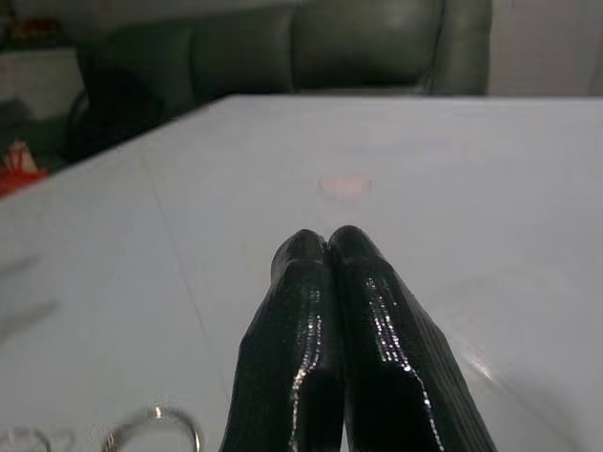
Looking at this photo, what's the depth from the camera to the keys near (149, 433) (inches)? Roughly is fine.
roughly 6 inches

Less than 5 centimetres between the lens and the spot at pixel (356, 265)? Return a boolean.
false

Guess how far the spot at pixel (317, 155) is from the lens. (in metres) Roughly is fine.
roughly 0.45 metres

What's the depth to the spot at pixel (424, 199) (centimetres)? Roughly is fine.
roughly 33 centimetres

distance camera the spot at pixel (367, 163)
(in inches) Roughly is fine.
roughly 16 inches

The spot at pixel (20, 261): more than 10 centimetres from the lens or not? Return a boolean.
true

